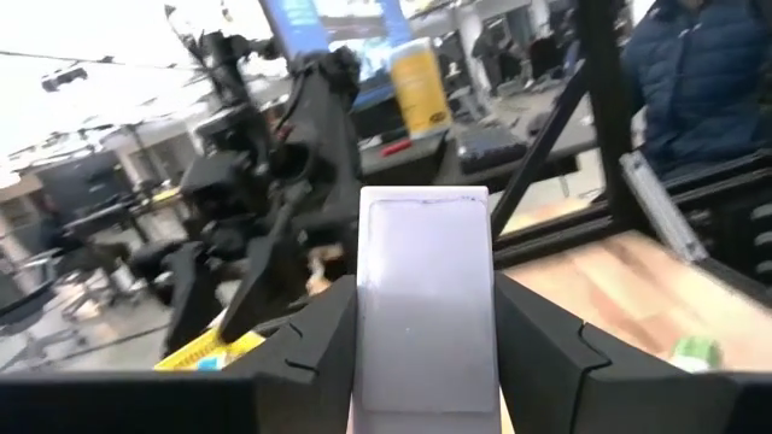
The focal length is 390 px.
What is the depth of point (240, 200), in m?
0.30
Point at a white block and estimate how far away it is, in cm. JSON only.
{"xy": [427, 369], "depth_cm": 8.7}
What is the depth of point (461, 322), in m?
0.09
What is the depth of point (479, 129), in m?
1.01
